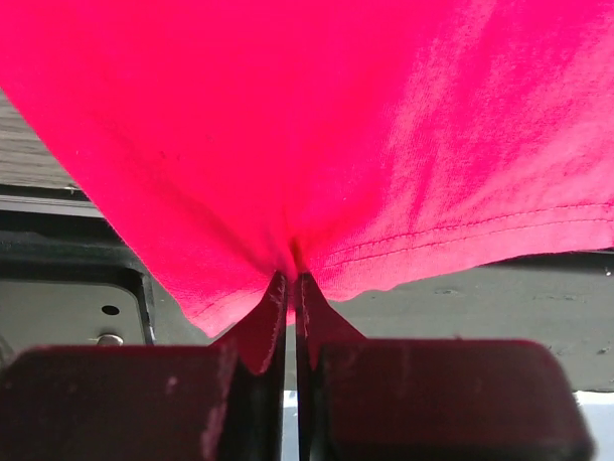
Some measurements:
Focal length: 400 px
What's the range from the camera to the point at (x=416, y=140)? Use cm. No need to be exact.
12 cm

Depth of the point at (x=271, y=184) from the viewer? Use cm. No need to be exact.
12 cm

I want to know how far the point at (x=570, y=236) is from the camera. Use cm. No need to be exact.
15 cm

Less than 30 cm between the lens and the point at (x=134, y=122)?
Yes

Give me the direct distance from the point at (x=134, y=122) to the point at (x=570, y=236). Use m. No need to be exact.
0.15 m

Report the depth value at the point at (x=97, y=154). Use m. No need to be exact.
0.11 m

